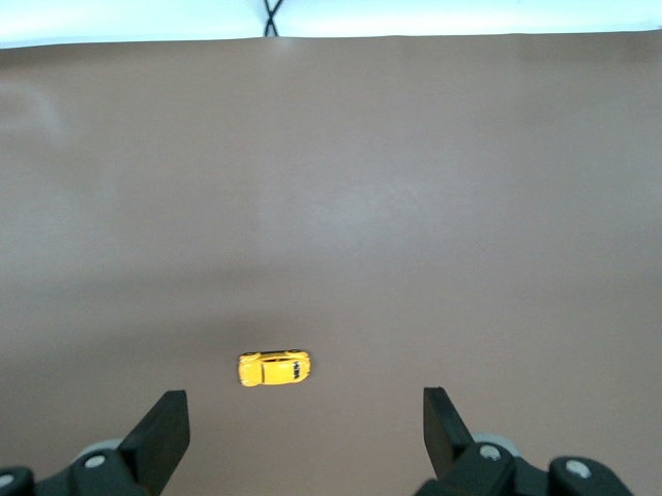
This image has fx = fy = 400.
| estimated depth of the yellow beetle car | 0.584 m |
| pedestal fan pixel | no pedestal fan in this image |
